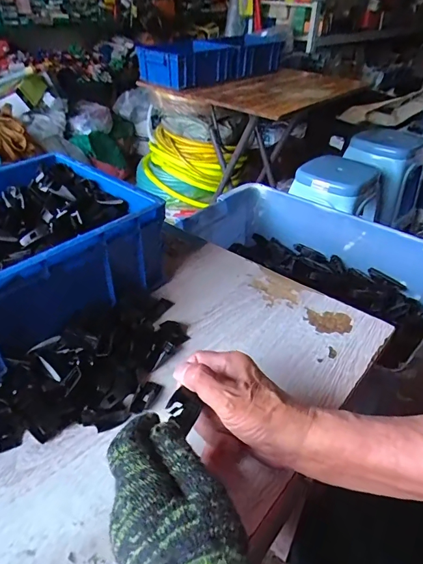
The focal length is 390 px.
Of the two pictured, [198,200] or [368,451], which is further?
[198,200]

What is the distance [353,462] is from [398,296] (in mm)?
560

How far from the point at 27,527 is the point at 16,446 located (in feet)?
0.25

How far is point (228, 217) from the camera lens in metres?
0.91

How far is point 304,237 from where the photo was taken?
0.93 meters

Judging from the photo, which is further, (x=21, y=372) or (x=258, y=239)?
(x=258, y=239)

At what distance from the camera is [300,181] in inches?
64.02

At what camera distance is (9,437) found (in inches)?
14.77

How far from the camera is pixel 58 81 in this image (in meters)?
2.42

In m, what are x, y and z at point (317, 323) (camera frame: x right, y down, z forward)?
(0.137, 0.053, 0.502)

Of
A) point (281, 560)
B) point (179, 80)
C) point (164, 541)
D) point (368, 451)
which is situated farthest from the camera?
point (179, 80)

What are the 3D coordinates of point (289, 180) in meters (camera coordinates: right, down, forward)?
(0.440, -0.573, 2.215)

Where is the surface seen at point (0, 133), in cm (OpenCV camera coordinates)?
(-96.2, -67.8, 178.3)

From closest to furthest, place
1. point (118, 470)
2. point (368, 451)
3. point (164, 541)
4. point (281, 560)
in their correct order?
point (164, 541)
point (118, 470)
point (368, 451)
point (281, 560)

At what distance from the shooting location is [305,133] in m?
2.38

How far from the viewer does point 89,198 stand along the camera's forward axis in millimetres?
542

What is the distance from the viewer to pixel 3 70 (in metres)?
2.19

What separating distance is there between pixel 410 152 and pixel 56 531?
1.98 m

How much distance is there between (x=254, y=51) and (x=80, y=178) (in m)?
1.46

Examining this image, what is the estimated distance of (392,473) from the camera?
0.982 ft

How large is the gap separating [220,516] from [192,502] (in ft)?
0.06

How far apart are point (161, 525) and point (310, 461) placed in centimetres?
13.4

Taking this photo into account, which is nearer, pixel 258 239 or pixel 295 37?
pixel 258 239
